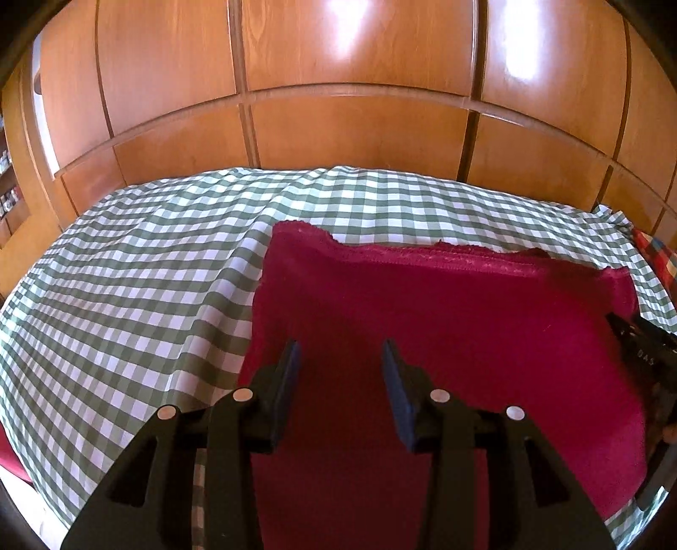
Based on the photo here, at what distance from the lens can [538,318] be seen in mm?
158

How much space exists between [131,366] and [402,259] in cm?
24.2

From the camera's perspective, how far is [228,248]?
26.0 cm

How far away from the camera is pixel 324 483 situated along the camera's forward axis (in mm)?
102

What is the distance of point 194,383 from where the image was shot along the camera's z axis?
0.473ft

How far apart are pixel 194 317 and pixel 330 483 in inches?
6.73

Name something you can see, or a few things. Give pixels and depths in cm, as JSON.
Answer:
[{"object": "dark red garment", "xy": [444, 330], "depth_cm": 15.8}, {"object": "wooden panelled wall", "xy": [338, 105], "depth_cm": 35.1}]

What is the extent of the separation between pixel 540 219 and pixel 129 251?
590 mm

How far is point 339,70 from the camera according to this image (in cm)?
30.6

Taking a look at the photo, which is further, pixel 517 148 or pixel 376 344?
pixel 517 148

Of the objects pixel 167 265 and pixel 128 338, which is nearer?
pixel 128 338

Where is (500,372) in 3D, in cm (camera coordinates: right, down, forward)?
(10.3, 5.6, 13.7)

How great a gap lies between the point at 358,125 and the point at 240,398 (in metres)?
0.426

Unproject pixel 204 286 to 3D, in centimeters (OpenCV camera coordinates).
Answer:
(-12.6, 0.2, 22.5)

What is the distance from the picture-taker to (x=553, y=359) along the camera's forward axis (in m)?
0.136

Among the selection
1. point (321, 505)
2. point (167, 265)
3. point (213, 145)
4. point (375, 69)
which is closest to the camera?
point (321, 505)

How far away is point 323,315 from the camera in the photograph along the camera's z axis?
16.5 centimetres

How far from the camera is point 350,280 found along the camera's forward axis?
0.599ft
